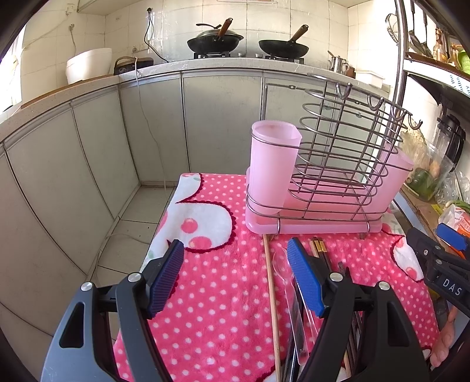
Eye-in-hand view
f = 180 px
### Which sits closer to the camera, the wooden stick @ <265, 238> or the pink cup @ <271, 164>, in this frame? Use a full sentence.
Between the wooden stick @ <265, 238> and the pink cup @ <271, 164>, the one that comes first in depth is the pink cup.

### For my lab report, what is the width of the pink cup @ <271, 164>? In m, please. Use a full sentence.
From the image, the width of the pink cup @ <271, 164> is estimated at 0.055 m.

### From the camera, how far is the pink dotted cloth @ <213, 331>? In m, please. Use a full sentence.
The distance from the camera to the pink dotted cloth @ <213, 331> is 0.168 m.

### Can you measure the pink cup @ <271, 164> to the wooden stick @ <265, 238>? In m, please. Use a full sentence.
A string stretched from the pink cup @ <271, 164> to the wooden stick @ <265, 238> would measure 0.122 m.

